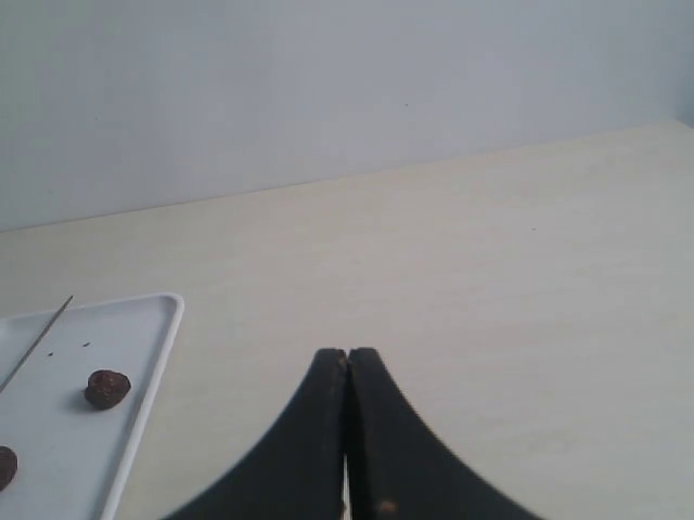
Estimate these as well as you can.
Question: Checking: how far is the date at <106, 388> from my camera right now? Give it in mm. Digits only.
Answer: 384

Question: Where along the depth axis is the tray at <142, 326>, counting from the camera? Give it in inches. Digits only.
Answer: 18.5

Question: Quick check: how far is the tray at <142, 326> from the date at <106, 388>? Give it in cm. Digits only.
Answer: 9.1

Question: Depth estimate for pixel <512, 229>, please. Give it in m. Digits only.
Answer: 0.518

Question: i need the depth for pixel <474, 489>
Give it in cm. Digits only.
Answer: 6.8

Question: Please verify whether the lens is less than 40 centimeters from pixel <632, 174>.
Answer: No

